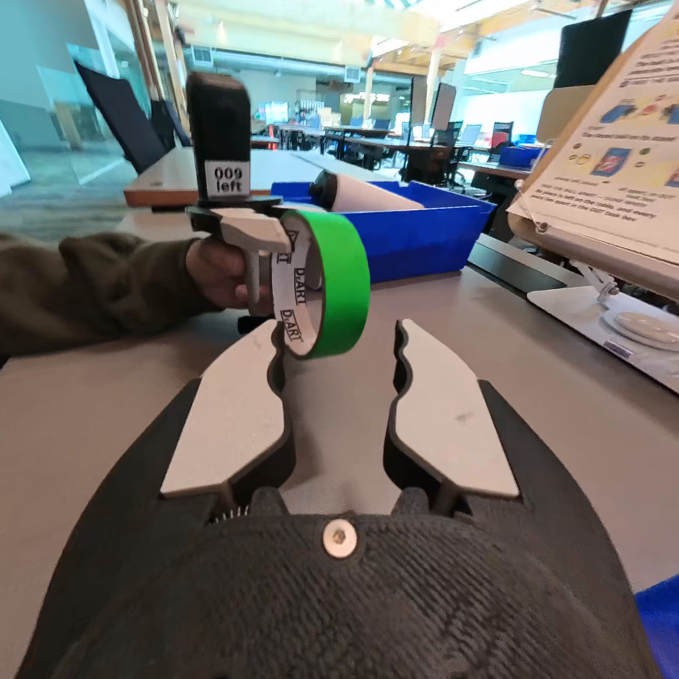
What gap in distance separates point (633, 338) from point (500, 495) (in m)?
0.40

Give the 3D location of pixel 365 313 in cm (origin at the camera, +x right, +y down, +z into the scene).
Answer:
(1.3, -1.3, 14.4)

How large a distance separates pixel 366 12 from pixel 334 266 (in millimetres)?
7163

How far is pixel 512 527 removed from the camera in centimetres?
5.5

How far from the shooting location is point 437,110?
255.8 cm

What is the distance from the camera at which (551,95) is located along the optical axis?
1.49 m

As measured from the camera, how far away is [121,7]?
473.6 cm

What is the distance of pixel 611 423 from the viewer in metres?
0.23

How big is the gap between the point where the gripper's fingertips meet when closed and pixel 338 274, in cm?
2.5

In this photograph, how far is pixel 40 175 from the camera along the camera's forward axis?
3.98 meters

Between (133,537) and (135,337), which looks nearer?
(133,537)

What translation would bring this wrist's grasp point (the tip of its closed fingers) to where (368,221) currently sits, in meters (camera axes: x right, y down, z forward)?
(0.035, -0.135, 0.201)

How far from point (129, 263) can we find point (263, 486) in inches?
11.66

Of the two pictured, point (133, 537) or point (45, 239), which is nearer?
point (133, 537)

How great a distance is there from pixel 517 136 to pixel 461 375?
6.61 metres

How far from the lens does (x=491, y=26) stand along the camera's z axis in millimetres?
4839

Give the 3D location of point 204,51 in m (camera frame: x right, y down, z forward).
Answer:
(-2.338, -4.972, 4.923)

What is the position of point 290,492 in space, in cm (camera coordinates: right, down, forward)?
(-3.1, 9.5, 17.6)

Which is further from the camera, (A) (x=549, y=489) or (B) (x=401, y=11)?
(B) (x=401, y=11)

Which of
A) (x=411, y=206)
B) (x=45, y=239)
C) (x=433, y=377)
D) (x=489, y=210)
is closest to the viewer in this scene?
(x=433, y=377)

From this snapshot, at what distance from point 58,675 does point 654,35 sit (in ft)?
1.80

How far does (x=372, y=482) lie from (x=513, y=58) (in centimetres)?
735.7

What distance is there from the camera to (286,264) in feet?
0.62

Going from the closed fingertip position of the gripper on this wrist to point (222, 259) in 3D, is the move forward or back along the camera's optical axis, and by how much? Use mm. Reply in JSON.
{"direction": "forward", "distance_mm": 76}

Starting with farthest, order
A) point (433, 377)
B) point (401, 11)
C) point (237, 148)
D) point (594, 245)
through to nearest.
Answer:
point (401, 11) → point (594, 245) → point (237, 148) → point (433, 377)

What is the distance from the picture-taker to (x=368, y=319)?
341 millimetres

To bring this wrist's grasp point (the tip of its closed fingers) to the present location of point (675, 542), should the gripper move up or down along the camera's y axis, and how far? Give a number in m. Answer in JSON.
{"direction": "down", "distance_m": 0.125}
